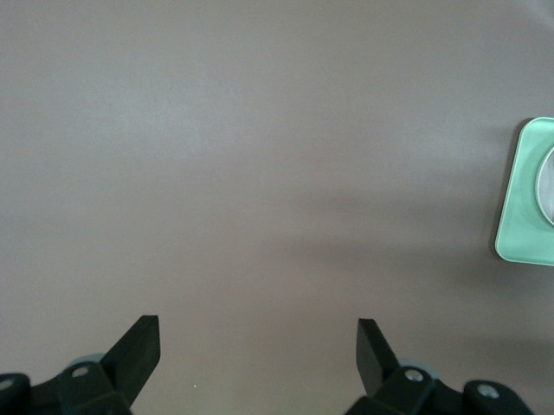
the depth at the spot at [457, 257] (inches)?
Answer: About 25.0 inches.
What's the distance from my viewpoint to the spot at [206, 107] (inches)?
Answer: 23.0 inches from the camera.
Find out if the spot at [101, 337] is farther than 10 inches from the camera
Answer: Yep.
